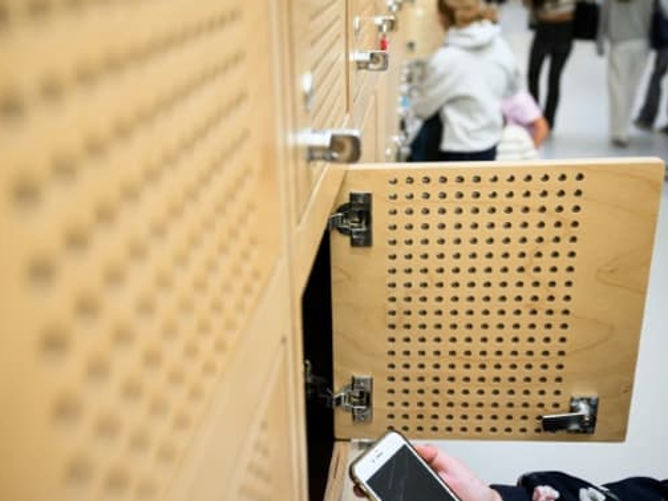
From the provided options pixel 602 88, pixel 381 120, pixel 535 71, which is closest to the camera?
pixel 381 120

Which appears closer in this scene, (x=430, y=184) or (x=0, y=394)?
(x=0, y=394)

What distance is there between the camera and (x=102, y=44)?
0.28 m

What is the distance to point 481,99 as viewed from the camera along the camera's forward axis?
314 cm

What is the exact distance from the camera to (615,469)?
8.21 ft

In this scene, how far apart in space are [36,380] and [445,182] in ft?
2.97

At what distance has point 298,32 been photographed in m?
0.65

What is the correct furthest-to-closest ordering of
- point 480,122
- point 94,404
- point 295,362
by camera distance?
point 480,122 > point 295,362 > point 94,404

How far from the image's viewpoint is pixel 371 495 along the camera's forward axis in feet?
3.42

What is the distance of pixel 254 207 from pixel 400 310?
2.16 ft

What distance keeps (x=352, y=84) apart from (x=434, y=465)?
0.63 m

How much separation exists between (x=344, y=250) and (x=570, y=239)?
13.6 inches

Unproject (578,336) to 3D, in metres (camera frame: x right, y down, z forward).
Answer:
(0.39, 0.14, 1.18)

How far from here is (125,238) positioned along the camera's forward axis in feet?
1.01

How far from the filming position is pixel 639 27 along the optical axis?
212 inches

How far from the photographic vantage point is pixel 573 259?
114 centimetres

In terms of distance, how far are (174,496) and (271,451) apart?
233 mm

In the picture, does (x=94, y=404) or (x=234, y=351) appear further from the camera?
(x=234, y=351)

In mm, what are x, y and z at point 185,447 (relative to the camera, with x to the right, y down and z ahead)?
(-83, 110, 399)

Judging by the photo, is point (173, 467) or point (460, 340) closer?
point (173, 467)

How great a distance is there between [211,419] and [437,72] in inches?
115

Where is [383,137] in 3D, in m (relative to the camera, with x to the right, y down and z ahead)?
(0.12, -0.29, 1.86)

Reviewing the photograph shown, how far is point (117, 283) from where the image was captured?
0.31m
